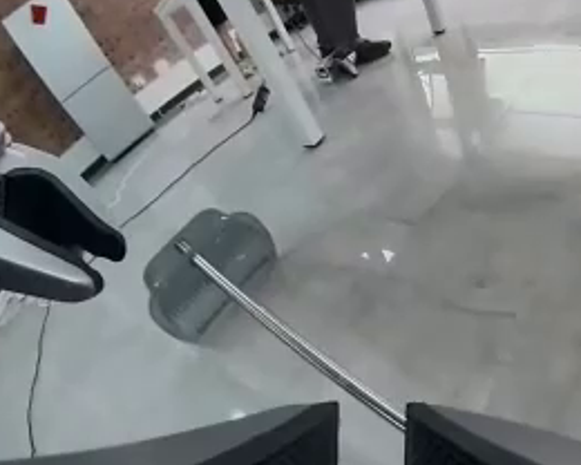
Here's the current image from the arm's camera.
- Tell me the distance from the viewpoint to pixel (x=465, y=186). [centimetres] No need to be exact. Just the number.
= 55
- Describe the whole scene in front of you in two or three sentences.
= You are looking at a tilted view of a shiny, pale grey floor, with a grey dustpan on a long metal pole and a few small white scraps lying nearby. Behind it are white table legs, a dark cable on the floor, and the lower legs and shoes of a person. Your dark gripper jaws show along the bottom edge, and a black and white mechanical part reaches in from the left.
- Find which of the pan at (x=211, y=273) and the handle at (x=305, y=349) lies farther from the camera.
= pan
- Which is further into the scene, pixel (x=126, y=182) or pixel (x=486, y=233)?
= pixel (x=126, y=182)
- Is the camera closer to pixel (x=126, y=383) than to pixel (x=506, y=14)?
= yes
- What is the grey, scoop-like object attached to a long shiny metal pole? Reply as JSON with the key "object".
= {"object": "dustpan"}
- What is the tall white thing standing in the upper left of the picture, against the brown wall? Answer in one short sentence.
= It looks like a white cabinet.
